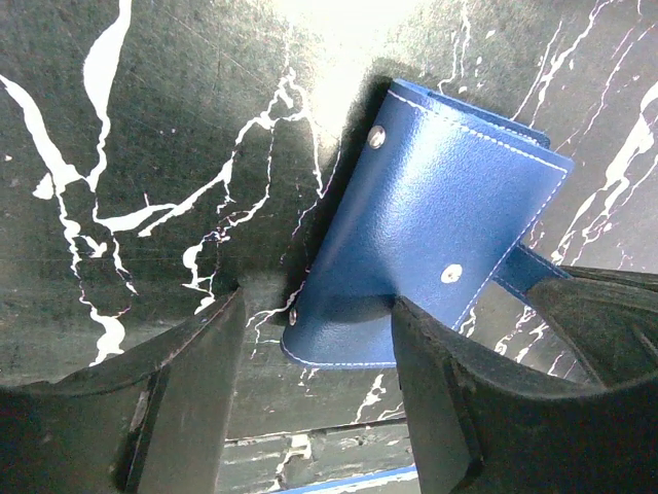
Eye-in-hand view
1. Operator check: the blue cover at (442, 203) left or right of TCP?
right
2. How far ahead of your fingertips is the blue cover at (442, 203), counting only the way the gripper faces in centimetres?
1.1
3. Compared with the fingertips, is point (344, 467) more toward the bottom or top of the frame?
bottom
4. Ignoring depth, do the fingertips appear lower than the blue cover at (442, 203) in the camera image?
yes
